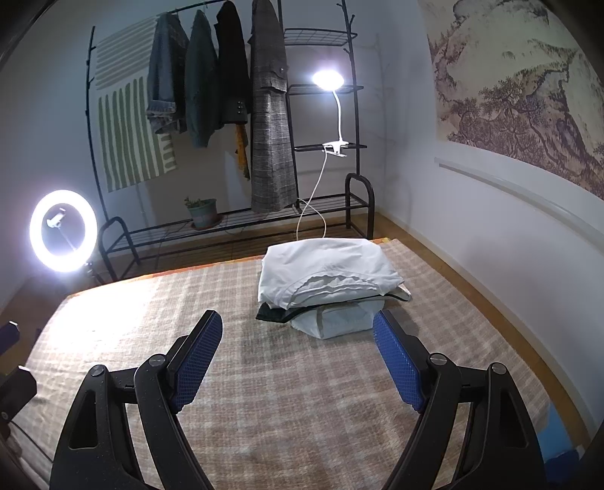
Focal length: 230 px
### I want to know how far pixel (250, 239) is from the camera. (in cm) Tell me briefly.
138.6 cm from the camera.

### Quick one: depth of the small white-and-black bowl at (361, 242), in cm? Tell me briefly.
This photo doesn't show any small white-and-black bowl.

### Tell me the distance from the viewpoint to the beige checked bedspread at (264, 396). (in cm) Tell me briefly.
Maybe 27.5 cm.

